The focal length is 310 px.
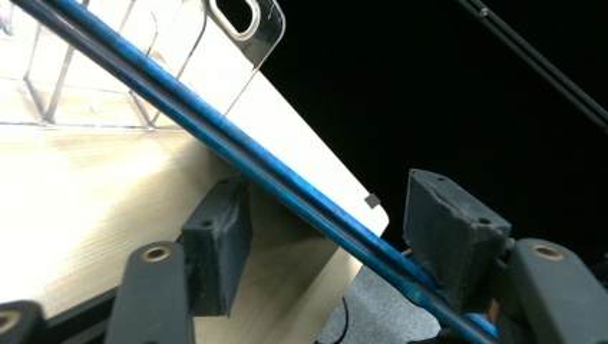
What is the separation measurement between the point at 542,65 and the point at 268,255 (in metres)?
1.083

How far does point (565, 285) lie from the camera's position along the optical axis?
5.5 cm

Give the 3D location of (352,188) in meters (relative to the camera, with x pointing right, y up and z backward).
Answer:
(0.075, -0.025, -0.491)

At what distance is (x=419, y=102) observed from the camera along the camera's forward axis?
108.2 cm

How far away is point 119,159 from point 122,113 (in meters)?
0.057

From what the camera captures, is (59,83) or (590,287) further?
(59,83)

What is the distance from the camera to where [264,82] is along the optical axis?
0.557 meters

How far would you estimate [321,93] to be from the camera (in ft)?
3.977

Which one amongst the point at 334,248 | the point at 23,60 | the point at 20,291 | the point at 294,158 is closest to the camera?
the point at 20,291

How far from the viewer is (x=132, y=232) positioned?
0.703 ft

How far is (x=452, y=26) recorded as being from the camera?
3.290 feet

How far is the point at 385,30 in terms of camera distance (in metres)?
1.070

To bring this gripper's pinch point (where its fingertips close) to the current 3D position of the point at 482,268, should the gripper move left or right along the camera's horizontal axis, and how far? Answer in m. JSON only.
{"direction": "right", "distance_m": 0.033}

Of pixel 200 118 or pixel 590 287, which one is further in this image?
pixel 200 118

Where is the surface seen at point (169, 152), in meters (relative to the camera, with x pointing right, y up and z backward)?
(-0.125, 0.018, -0.290)

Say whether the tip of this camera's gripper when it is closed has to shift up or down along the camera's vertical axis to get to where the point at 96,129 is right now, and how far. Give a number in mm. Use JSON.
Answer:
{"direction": "up", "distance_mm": 42}

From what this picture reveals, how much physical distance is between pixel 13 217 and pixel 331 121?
110.7 cm

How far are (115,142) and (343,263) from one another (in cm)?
25.4

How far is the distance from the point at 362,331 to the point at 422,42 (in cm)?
115.7

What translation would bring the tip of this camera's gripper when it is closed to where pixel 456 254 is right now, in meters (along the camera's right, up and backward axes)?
(0.028, -0.013, 0.037)

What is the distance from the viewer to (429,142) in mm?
1099

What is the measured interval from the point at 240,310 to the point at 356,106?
103.2 centimetres

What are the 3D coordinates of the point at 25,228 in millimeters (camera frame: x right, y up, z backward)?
(-158, -32, -175)

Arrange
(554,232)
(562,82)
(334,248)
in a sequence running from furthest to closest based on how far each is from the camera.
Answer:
(554,232) > (562,82) > (334,248)

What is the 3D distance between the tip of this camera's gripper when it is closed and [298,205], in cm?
1.4

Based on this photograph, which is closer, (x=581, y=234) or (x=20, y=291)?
(x=20, y=291)

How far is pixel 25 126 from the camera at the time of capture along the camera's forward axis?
0.215 metres
